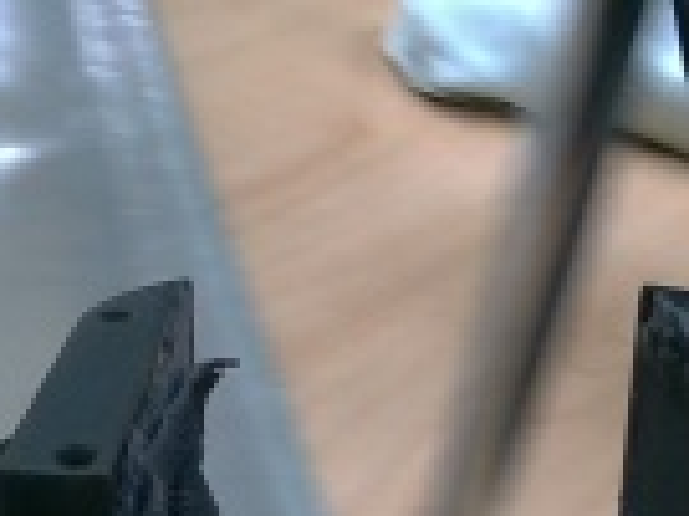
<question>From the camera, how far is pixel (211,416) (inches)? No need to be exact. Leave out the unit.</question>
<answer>10</answer>
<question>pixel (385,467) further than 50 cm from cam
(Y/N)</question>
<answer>N.</answer>
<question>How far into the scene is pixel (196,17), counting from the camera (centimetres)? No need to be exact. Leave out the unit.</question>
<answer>45</answer>
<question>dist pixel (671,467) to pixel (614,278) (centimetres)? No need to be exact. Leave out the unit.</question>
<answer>24</answer>
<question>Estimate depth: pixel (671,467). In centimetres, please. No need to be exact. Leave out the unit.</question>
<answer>10</answer>
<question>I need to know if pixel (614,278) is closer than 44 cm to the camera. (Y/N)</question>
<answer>Y.</answer>
